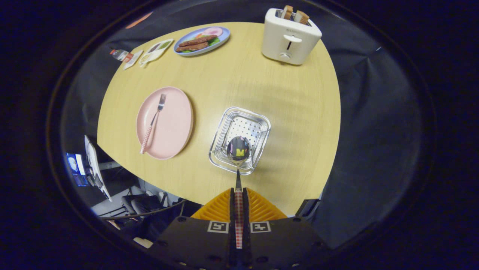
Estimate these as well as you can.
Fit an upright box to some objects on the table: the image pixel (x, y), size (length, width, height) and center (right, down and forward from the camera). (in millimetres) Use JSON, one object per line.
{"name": "pink plate", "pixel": [171, 130], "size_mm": [229, 204, 23], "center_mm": [-218, -44, 278]}

